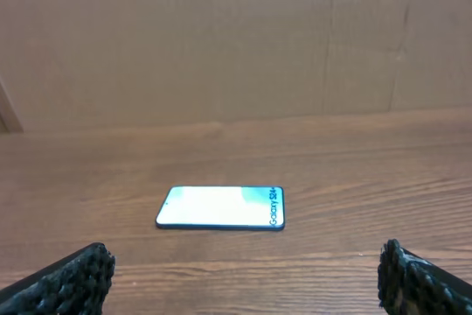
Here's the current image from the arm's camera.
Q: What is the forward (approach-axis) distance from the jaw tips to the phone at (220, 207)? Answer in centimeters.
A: Approx. 23.0cm.
